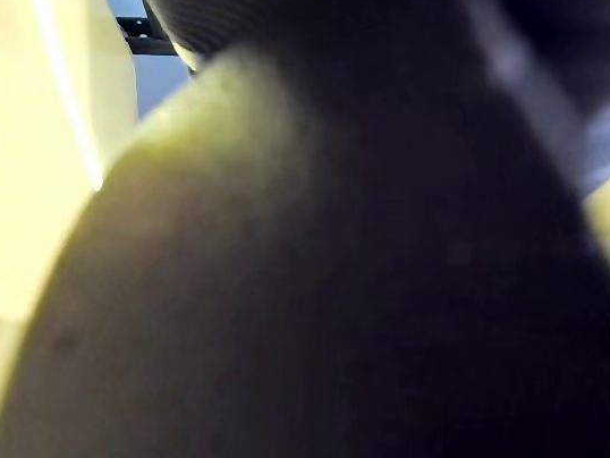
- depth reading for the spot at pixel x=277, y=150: 6.5 cm
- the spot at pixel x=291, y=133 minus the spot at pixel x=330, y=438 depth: 2.2 cm
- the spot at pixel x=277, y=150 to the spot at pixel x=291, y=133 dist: 0.4 cm
